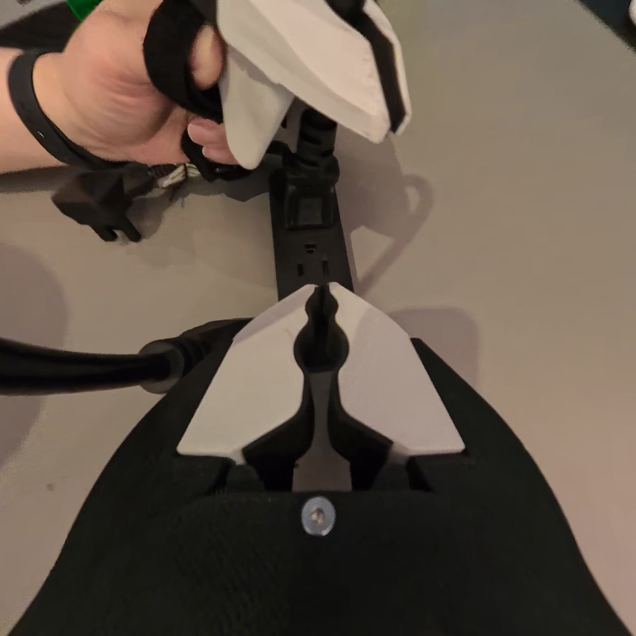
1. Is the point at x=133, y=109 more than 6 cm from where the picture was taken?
Yes.
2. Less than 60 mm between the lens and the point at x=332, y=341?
No.
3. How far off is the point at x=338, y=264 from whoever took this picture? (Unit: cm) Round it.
Estimated at 15 cm.
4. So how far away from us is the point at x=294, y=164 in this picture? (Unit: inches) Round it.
The depth is 5 in.
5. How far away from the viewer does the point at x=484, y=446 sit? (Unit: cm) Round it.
Depth: 7 cm.
